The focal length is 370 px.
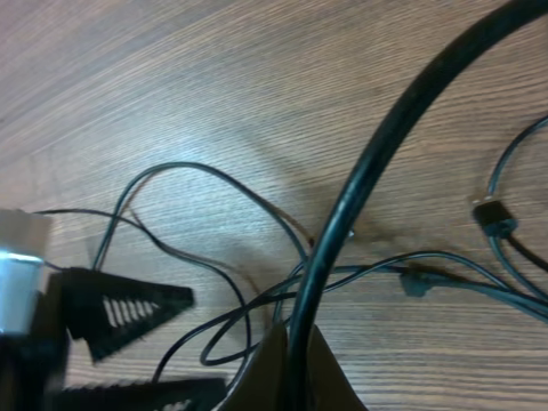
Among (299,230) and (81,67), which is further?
(81,67)

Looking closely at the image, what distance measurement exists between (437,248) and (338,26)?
16.1 centimetres

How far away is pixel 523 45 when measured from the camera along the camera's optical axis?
0.650 ft

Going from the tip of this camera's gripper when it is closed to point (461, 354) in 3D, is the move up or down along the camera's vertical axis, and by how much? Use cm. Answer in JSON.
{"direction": "down", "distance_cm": 5.8}

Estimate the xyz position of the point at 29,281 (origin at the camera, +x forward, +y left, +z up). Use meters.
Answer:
(0.158, 0.101, -0.032)

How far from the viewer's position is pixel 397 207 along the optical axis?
9.27 inches

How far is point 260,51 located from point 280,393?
0.26m

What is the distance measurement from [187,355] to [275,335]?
0.27 meters

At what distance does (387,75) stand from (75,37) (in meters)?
0.32

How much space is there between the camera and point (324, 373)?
2.59 inches

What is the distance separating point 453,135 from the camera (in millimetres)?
218

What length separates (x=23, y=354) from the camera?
0.18 m

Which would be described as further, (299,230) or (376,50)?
(299,230)

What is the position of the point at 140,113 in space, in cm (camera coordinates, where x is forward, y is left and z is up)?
(33.9, 11.9, 8.3)

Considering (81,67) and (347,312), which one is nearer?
(347,312)

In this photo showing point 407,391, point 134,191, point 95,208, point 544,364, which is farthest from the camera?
point 95,208

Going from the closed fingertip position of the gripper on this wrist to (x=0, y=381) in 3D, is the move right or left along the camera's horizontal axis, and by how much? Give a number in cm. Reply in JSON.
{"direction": "left", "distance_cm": 12.5}

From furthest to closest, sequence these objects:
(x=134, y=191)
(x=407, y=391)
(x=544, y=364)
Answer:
(x=134, y=191), (x=407, y=391), (x=544, y=364)

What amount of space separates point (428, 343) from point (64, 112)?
39.6cm

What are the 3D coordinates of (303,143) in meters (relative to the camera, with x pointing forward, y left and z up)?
(0.265, -0.021, 0.045)

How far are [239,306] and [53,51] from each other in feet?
1.07

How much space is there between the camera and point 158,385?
0.571ft

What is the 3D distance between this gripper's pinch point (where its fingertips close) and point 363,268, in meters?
0.16

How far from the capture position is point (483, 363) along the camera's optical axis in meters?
0.21

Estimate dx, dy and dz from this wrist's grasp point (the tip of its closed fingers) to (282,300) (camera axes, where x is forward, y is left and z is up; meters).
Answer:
(0.183, -0.001, -0.037)

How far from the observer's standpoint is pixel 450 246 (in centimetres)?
22.1

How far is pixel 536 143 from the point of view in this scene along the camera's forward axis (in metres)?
0.20
